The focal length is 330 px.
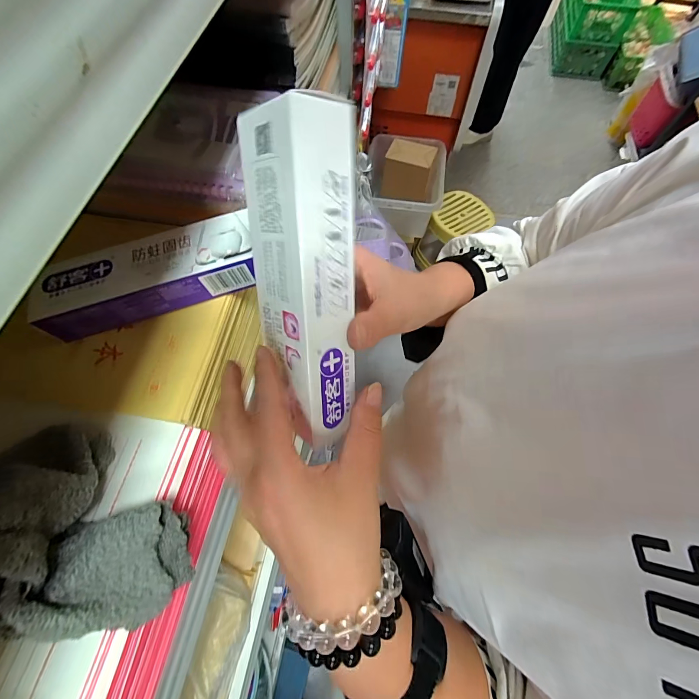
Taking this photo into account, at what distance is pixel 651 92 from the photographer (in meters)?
1.68

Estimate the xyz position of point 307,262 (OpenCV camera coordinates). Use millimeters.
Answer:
(-21, -44, 169)

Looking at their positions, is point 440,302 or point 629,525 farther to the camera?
point 440,302

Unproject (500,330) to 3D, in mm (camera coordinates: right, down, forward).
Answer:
(98, -12, 216)

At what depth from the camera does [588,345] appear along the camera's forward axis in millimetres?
171

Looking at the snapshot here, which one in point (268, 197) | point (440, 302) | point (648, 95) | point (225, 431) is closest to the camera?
point (268, 197)

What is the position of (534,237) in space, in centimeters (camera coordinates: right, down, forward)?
(17.9, -10.8, 32.2)

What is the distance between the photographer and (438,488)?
0.686 ft

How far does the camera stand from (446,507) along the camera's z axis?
7.75 inches

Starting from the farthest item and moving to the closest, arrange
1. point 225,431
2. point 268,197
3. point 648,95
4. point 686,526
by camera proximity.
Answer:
point 648,95 > point 225,431 > point 268,197 > point 686,526

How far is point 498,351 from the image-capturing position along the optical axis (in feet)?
0.69

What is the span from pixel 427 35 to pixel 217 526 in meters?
1.48

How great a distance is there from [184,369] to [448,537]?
223 millimetres

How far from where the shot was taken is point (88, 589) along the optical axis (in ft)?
0.65

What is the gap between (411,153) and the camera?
1.17 m

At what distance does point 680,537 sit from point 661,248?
135 mm

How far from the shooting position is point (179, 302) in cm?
27.9

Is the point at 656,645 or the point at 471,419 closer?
the point at 656,645

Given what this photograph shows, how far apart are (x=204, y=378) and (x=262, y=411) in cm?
12.1

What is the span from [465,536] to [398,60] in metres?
1.40

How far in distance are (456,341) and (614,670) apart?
0.17 meters

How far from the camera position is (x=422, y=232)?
1.33m

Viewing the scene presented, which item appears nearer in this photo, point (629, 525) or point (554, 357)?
point (629, 525)
